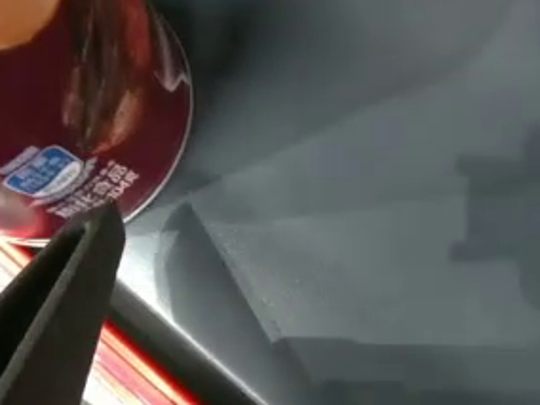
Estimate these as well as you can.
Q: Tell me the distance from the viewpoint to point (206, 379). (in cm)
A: 14.2
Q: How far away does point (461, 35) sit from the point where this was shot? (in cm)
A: 14.4
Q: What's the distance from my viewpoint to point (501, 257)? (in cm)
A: 13.1
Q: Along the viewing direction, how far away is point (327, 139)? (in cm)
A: 14.2
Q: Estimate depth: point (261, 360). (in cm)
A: 13.7
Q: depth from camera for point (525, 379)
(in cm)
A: 12.5
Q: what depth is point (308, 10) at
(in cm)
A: 15.0
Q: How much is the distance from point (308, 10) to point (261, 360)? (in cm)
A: 8.2
